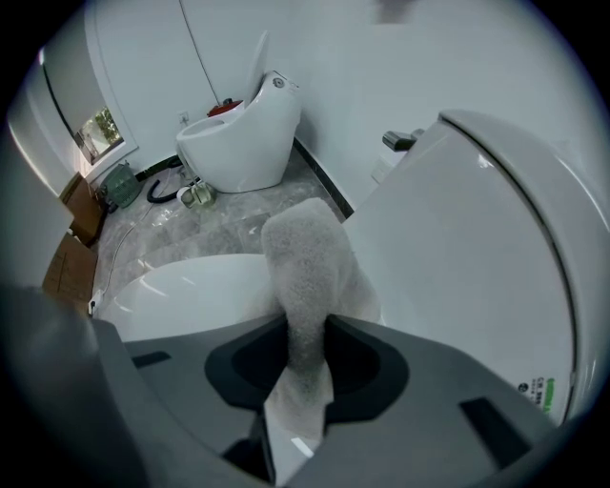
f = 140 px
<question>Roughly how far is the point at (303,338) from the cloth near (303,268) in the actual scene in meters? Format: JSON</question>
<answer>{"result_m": 0.049}</answer>
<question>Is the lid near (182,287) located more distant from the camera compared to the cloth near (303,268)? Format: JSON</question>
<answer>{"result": true}</answer>
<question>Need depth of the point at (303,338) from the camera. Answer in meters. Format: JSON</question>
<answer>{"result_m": 0.089}</answer>
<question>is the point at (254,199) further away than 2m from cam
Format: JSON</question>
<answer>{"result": false}</answer>
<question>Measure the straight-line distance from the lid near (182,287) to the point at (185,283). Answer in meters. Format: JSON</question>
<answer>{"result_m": 0.007}</answer>
